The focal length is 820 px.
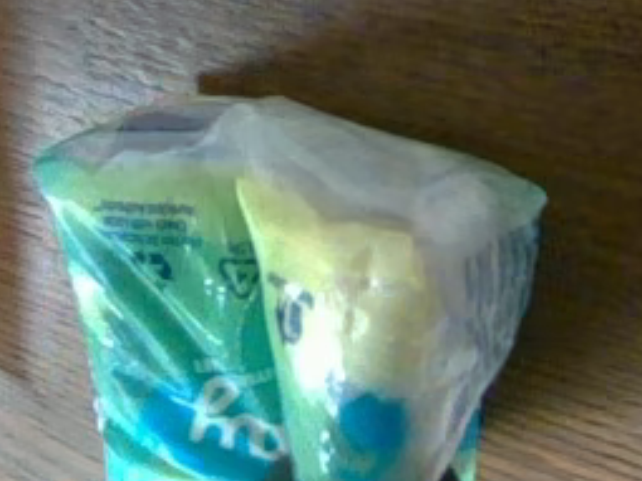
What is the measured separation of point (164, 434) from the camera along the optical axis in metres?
0.097

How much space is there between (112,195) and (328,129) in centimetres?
2.4

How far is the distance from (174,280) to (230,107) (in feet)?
0.065

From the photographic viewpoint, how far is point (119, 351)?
0.094 m

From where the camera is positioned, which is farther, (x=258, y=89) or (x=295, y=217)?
(x=258, y=89)

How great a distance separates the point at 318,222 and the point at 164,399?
0.036 metres

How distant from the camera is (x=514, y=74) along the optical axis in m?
0.081

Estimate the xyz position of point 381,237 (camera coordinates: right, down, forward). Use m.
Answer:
(0.005, 0.000, 0.068)

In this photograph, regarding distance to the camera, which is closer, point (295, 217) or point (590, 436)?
point (295, 217)

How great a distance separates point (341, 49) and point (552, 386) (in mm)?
45

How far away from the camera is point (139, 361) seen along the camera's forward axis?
0.309 ft

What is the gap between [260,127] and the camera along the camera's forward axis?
86mm

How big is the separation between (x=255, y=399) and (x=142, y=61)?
0.047m

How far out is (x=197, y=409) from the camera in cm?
9.4

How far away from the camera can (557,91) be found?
0.079m

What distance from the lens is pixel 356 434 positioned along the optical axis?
7.0cm

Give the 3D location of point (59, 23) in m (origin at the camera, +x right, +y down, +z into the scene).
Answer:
(-0.036, -0.030, 0.113)

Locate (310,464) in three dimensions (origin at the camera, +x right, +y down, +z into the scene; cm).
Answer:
(-0.1, 2.0, 7.3)

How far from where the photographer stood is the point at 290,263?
7.1 centimetres
